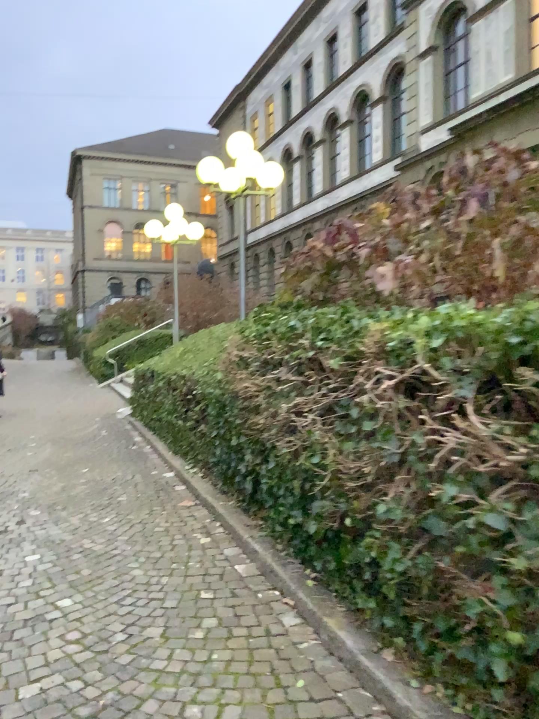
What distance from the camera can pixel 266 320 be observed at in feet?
14.3

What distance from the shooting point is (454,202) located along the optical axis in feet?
11.6

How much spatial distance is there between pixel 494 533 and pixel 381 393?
786 millimetres

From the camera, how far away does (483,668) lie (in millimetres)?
2035

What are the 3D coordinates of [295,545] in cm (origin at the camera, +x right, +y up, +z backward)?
(16, -115, -354)

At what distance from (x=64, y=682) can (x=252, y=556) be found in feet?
4.82

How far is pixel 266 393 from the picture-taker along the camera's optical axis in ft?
13.5

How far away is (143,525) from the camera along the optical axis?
177 inches

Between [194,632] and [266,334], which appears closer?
[194,632]

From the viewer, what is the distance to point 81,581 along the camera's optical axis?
3.52 meters

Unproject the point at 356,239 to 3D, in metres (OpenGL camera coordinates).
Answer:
(0.58, 0.74, -3.88)

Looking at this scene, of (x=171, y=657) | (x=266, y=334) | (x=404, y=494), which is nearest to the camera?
(x=404, y=494)

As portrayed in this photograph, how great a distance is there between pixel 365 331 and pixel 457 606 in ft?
4.45

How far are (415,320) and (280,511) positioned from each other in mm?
1644

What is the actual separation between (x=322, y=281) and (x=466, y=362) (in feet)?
7.31

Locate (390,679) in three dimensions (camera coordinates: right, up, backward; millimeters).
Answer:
(483, -1299, -2354)

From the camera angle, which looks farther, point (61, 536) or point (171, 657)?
point (61, 536)

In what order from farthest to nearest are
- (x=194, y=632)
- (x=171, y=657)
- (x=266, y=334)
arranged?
(x=266, y=334) > (x=194, y=632) > (x=171, y=657)

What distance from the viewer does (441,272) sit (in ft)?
12.1

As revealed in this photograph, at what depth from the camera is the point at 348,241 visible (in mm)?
3920

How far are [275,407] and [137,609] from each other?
4.94ft

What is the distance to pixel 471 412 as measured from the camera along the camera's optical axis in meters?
2.34
